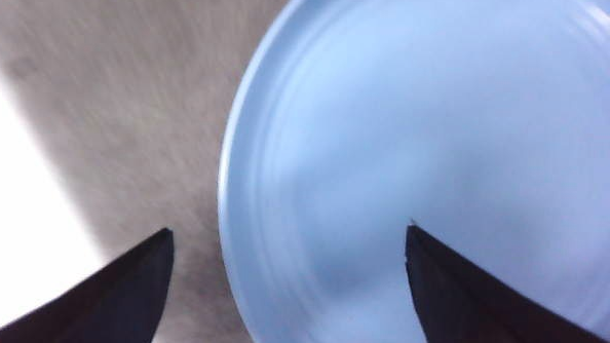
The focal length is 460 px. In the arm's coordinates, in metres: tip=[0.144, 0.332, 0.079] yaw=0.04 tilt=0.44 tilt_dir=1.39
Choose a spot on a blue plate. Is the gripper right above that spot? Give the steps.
Blue plate: pixel (428, 84)
Where the gripper would land: (280, 222)
Gap right in the image ~ 0.055 m
Gap up in the image ~ 0.051 m
Image right, in the arm's axes = (cos(yaw), sin(yaw)) = (cos(0.04), sin(0.04)) = (0.999, 0.040)
Image up, in the arm's axes = (-sin(yaw), cos(yaw)) = (-0.040, 0.999)
Move = gap right * image right + gap up * image up = 0.055 * (0.999, 0.040) + 0.051 * (-0.040, 0.999) = (0.053, 0.053) m
New position = tip + move = (0.144, 0.332) + (0.053, 0.053) = (0.197, 0.385) m
Length of the move = sqrt(0.053**2 + 0.053**2) = 0.075 m
Lined up (within 0.02 m)? 0.075 >= 0.02, so no
